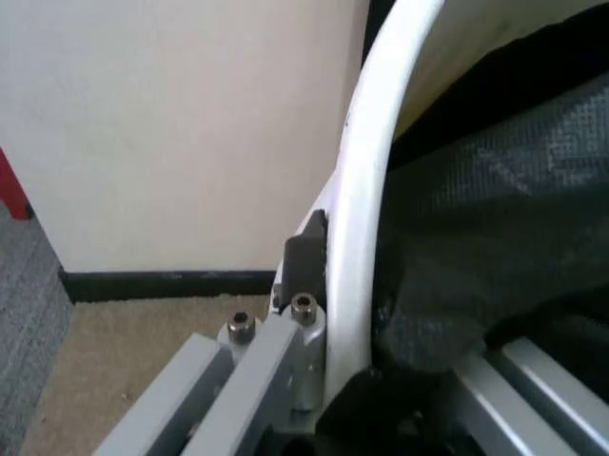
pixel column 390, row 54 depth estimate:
8.1 cm
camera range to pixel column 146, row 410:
6.4 cm
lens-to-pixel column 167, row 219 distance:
49.1 cm
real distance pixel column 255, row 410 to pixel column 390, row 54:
7.3 cm
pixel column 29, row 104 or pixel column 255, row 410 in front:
Pixel column 255, row 410
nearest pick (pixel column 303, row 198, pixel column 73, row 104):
Pixel column 73, row 104
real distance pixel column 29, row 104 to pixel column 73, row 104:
5.1 cm
